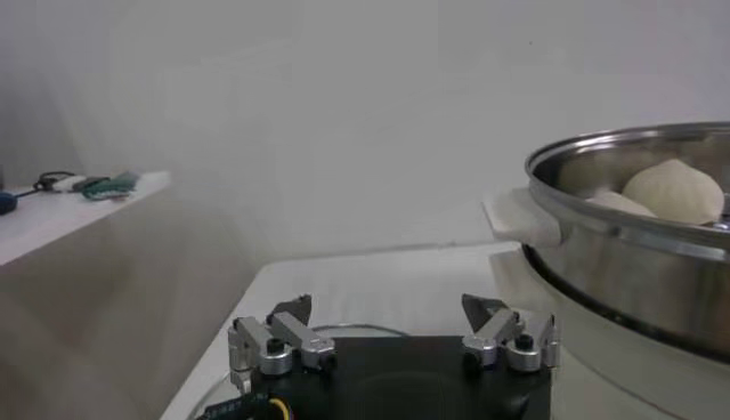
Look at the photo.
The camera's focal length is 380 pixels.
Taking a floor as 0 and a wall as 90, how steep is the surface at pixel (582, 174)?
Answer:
76°
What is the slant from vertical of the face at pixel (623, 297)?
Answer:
0°
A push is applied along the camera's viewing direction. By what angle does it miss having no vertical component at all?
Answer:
21°
